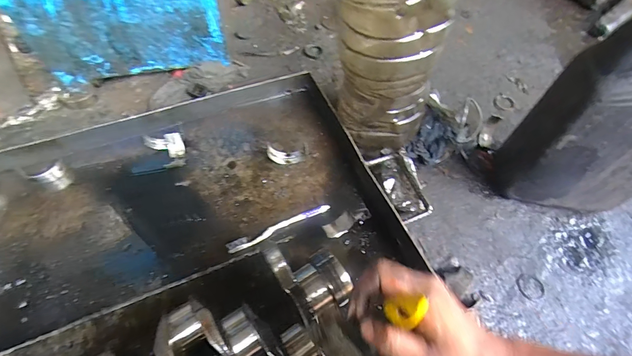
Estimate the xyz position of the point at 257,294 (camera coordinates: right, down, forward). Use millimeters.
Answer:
(-88, 175, 507)

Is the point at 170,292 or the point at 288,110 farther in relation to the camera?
the point at 288,110

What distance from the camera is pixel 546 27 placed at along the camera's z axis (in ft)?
3.05

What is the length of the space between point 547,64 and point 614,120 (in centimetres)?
50.6

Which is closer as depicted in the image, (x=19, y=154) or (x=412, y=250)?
(x=412, y=250)

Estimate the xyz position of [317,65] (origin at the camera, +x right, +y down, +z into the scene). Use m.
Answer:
(0.003, -0.269, 0.808)

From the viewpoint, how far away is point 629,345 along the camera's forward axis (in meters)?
0.49

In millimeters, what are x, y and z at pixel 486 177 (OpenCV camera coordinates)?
(322, -1, 639)

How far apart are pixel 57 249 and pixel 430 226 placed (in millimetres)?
615

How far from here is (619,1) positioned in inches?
40.40

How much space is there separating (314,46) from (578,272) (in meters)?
0.70

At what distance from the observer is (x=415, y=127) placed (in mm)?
635

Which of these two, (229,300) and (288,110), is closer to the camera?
(229,300)

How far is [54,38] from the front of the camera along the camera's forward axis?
61.6 cm

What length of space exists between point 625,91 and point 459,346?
14.55 inches

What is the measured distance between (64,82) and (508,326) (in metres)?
0.92

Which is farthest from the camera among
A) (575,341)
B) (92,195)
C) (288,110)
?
(288,110)

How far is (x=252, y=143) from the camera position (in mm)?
661

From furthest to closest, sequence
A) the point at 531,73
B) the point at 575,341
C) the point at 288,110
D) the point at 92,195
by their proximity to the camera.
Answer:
the point at 531,73 → the point at 288,110 → the point at 92,195 → the point at 575,341

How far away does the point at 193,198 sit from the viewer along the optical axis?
0.59 m

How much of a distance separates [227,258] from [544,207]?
565mm

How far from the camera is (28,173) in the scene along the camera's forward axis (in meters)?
0.60

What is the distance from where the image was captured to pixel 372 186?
0.57m
